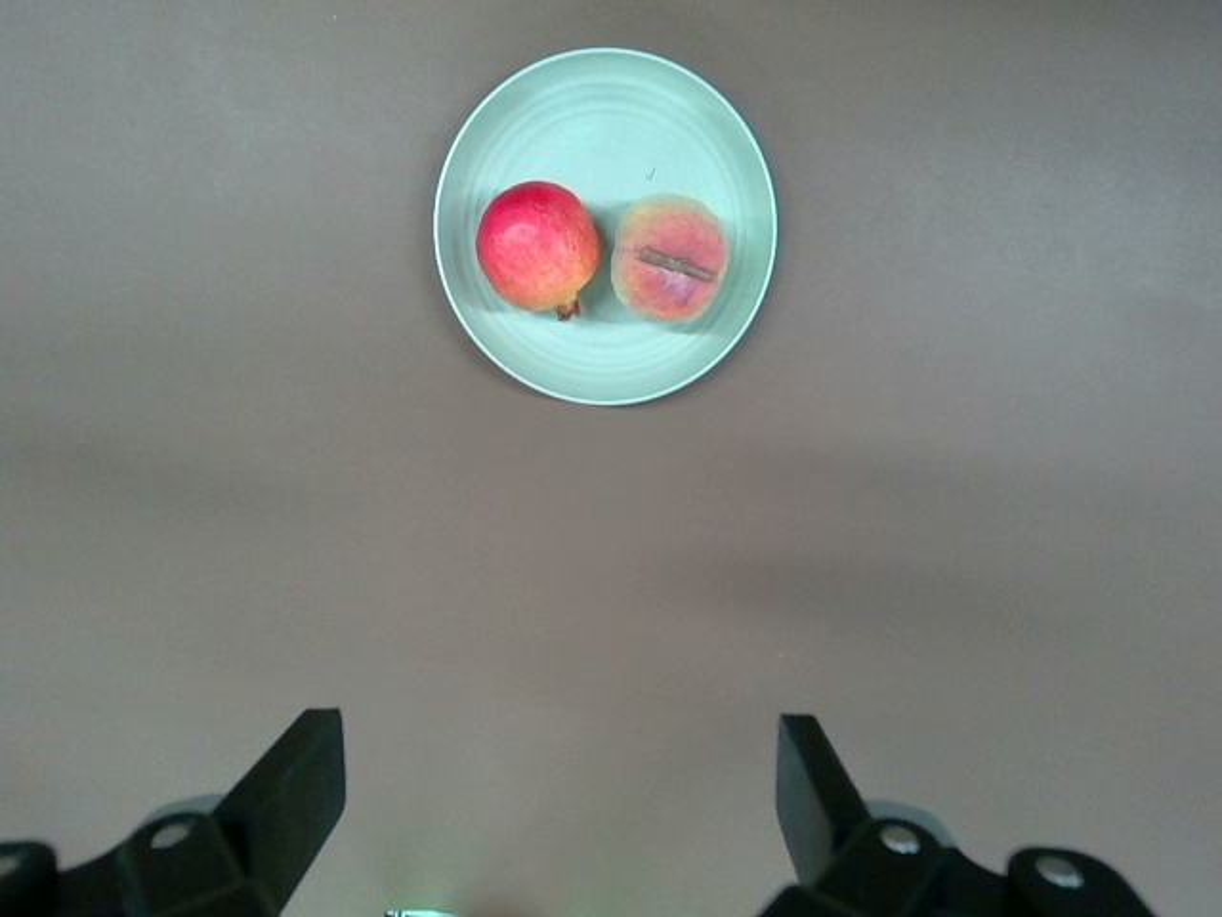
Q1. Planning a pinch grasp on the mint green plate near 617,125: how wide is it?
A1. 22.7 centimeters

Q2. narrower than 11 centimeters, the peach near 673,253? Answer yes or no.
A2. yes

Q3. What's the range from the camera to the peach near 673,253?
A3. 45.2 centimeters

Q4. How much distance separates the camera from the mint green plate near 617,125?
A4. 48.8 centimeters

